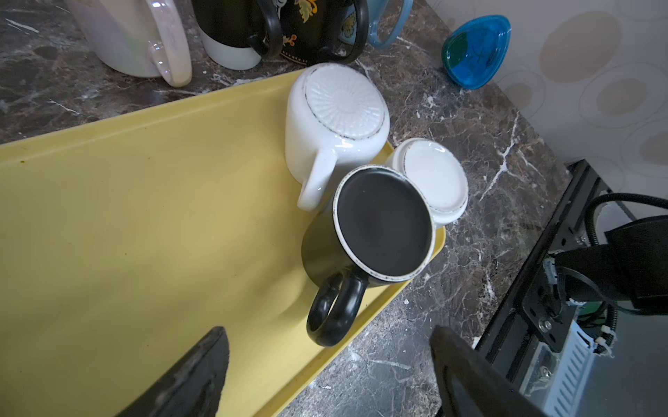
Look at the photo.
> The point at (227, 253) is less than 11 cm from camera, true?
no
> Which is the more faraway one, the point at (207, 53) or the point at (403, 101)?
the point at (403, 101)
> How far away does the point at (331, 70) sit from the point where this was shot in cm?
20.4 cm
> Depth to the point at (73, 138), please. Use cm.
19.7 cm
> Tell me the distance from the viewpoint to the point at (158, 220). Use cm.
20.1 cm
